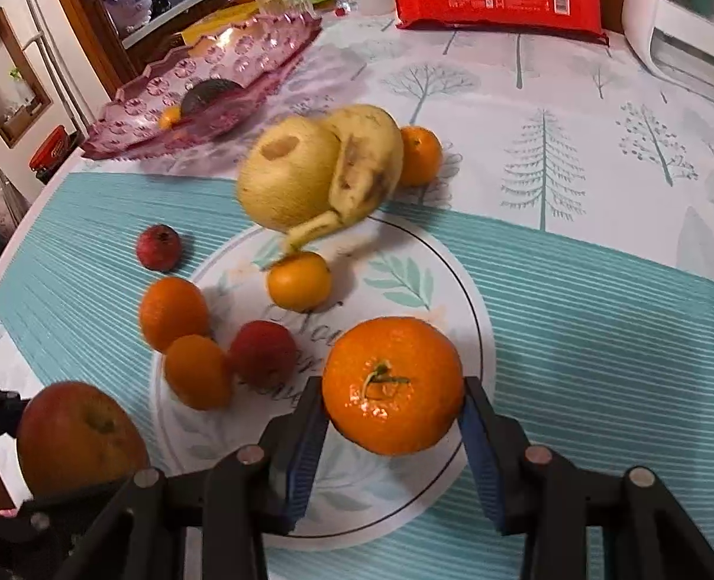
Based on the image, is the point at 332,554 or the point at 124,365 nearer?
the point at 332,554

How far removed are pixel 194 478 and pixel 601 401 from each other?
0.176 metres

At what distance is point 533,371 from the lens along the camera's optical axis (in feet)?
0.527

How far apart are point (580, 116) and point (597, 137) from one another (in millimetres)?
31

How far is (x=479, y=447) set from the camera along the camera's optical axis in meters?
0.085

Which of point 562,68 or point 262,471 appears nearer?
point 262,471

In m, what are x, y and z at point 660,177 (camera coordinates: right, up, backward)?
(0.240, 0.093, -0.204)

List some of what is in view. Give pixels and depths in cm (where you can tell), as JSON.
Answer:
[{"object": "tablecloth", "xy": [628, 298], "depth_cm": 16.6}, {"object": "white appliance", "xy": [711, 3]}, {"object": "round mat", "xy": [451, 262], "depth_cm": 20.1}]

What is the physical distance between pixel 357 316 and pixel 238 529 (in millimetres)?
145

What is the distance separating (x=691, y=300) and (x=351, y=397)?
0.715ft

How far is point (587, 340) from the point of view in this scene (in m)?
0.161

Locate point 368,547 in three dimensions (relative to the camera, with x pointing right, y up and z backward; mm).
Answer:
(2, -117, -135)

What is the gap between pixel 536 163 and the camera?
0.229 metres

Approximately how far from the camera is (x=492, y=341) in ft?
0.569

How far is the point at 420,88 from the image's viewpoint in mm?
303

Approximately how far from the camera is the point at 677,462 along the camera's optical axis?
115mm

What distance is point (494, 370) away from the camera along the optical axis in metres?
0.166

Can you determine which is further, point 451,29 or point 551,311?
point 451,29
